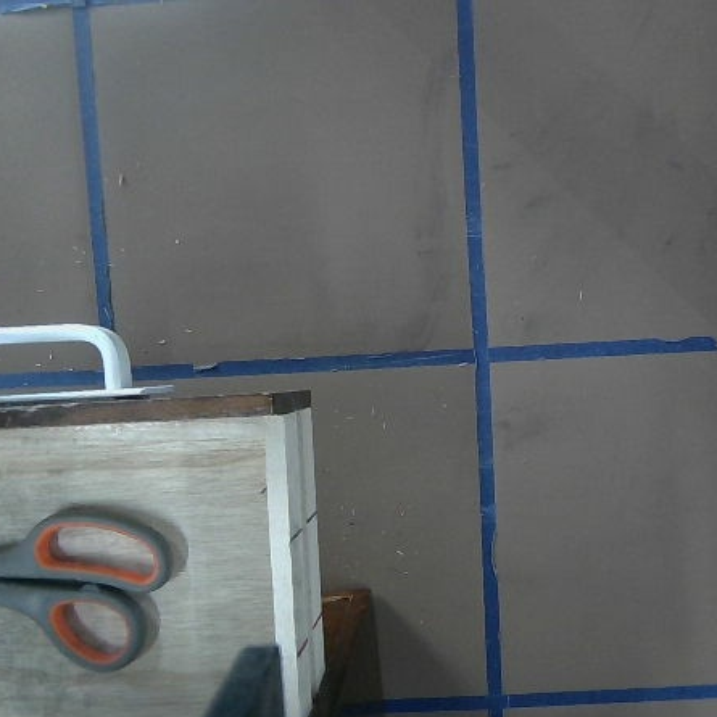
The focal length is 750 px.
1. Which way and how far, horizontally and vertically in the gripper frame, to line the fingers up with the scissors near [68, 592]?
left 201 millimeters, down 63 millimeters
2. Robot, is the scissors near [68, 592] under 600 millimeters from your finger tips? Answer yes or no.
yes
